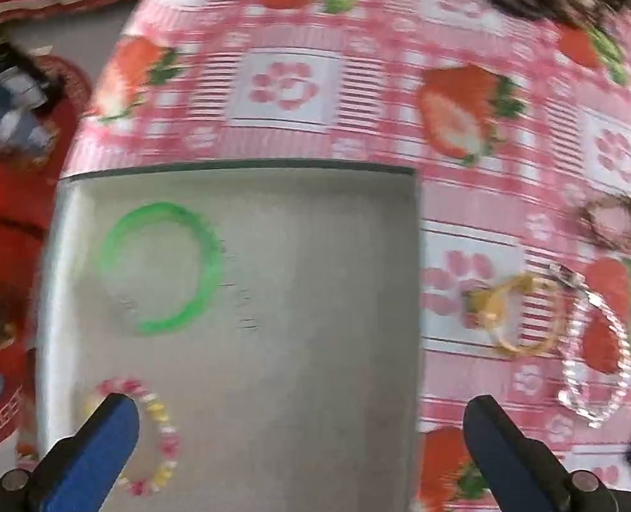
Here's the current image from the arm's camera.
> Which object lies further away from the lens, the strawberry tablecloth at (x=360, y=61) or point (x=413, y=275)?
strawberry tablecloth at (x=360, y=61)
> Please determine whether point (x=557, y=165) is closer to the camera than point (x=228, y=454).
no
> I want to know how far the white tray at (x=297, y=359) is from the camera. Measure in meters. Just the number.
0.208
> What is the distance between the camera and point (x=163, y=490)? Measure in meters. Just the number.
0.190
